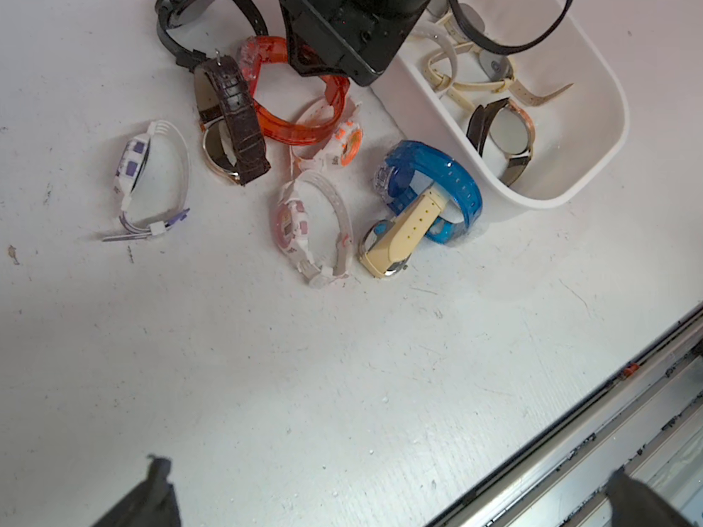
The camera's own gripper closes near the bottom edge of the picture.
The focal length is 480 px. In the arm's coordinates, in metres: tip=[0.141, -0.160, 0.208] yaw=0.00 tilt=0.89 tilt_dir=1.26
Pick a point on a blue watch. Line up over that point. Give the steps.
Blue watch: pixel (410, 158)
Where the gripper would land: (264, 458)
Error right in the image ≈ 0.072 m
Error up in the image ≈ 0.169 m
Image right, in the arm's axes = (cos(yaw), sin(yaw)) = (cos(0.00), sin(0.00)) = (1.000, 0.000)
Image up, in the arm's axes = (-sin(yaw), cos(yaw)) = (0.000, 1.000)
Move = error right * image right + error up * image up = 0.072 * (1.000, 0.000) + 0.169 * (0.000, 1.000) = (0.072, 0.169) m
Target = tip + move = (0.141, -0.160) + (0.072, 0.169) = (0.213, 0.009) m
Distance to move = sqrt(0.072^2 + 0.169^2) = 0.184 m
Lined up before moving (within 0.02 m)? 0.184 >= 0.02, so no
